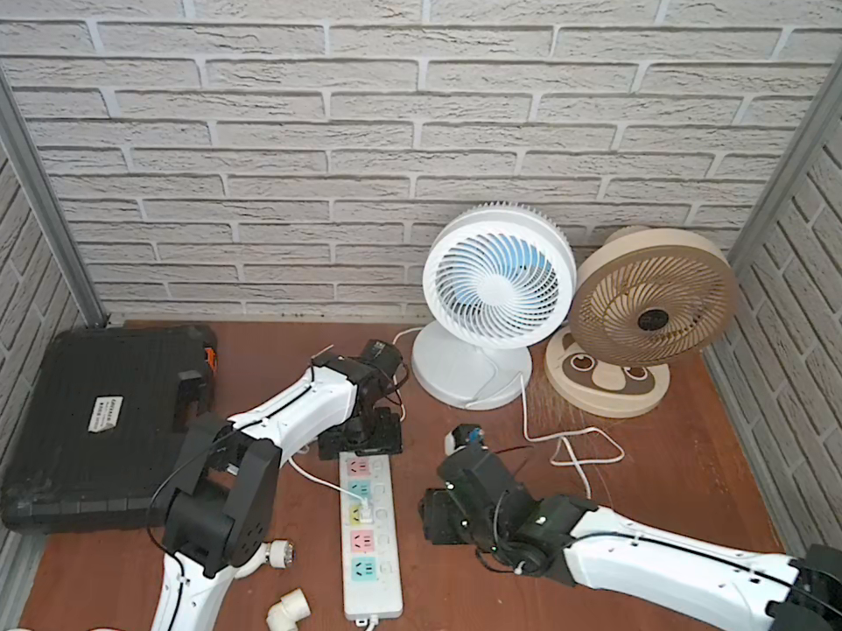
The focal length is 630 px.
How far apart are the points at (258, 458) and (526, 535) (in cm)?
26.8
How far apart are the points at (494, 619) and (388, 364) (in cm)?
38.1
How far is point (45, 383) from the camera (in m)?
1.04
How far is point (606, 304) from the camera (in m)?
0.94
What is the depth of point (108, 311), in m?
1.26
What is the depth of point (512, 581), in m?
0.91
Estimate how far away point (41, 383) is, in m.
1.05
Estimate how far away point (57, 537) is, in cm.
94.4
